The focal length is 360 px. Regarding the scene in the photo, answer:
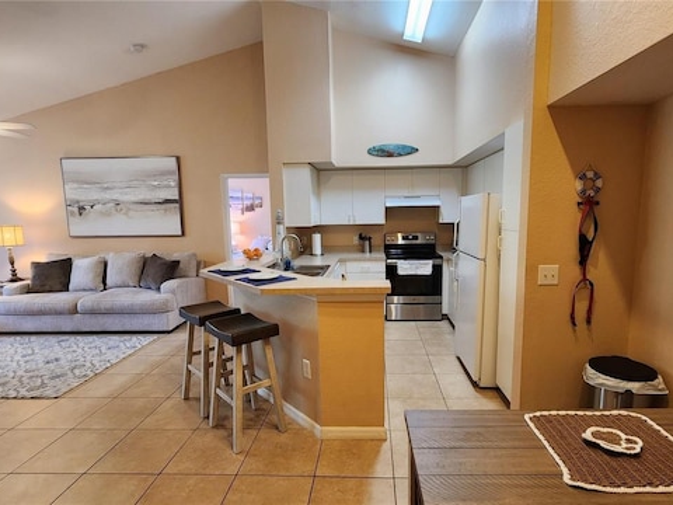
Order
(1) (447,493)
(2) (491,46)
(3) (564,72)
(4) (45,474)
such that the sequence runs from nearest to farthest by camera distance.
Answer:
(1) (447,493) → (3) (564,72) → (4) (45,474) → (2) (491,46)

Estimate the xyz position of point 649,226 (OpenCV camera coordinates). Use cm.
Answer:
(172, -14, 192)

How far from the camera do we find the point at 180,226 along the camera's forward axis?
522 centimetres

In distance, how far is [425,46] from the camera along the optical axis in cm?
423

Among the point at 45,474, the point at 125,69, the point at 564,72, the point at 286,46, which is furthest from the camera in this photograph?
the point at 125,69

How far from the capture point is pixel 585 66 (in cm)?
160

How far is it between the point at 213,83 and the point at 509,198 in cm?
426

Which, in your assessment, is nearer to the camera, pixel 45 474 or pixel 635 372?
pixel 635 372

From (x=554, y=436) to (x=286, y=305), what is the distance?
5.65 ft

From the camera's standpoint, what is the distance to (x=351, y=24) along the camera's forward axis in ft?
13.6

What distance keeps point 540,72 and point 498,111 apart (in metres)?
0.68

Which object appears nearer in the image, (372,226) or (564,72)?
(564,72)

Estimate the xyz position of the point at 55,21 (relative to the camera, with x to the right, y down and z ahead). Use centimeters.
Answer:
(-264, -218, 358)

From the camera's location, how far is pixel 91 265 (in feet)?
16.2

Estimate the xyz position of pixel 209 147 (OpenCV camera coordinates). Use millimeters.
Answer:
(-1723, -1433, 5100)

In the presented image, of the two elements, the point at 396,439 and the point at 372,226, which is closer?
the point at 396,439

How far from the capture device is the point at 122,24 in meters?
3.83

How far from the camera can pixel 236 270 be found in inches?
113

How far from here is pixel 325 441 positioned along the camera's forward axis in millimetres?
2269

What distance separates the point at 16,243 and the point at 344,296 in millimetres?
5221

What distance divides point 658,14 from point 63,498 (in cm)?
332

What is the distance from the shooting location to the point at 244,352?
296 centimetres

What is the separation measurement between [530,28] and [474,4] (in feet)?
4.58
